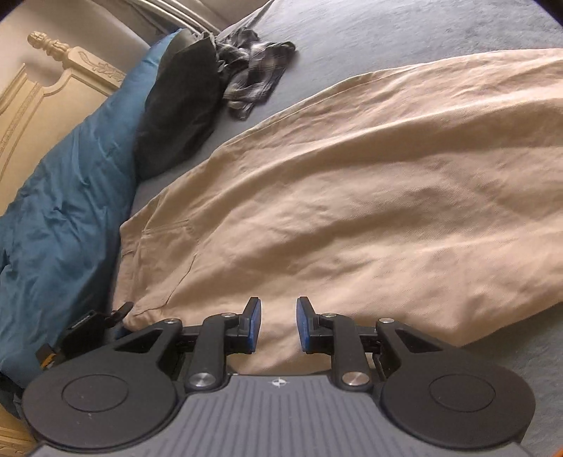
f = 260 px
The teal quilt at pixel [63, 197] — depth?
18.2 inches from the camera.

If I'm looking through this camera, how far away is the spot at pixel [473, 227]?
5.3 inches.

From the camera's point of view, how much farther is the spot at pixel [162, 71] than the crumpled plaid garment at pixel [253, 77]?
Close to 2.2 inches.

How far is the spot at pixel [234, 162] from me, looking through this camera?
I'd say 11.9 inches.

